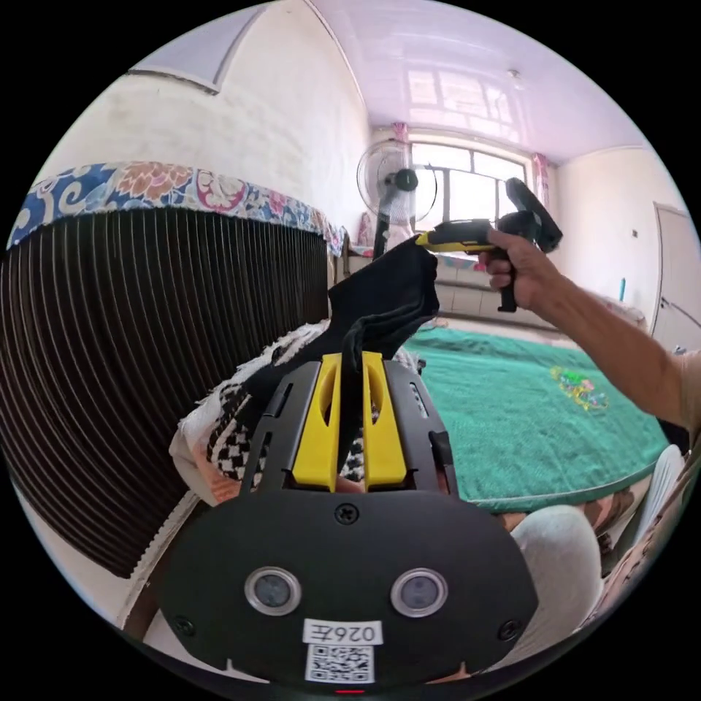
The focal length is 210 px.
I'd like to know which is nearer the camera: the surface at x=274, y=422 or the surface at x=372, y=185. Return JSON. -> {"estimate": "surface at x=274, y=422"}
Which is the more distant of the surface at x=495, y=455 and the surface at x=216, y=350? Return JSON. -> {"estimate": "surface at x=216, y=350"}
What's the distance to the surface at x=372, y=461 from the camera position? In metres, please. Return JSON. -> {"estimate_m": 0.067}
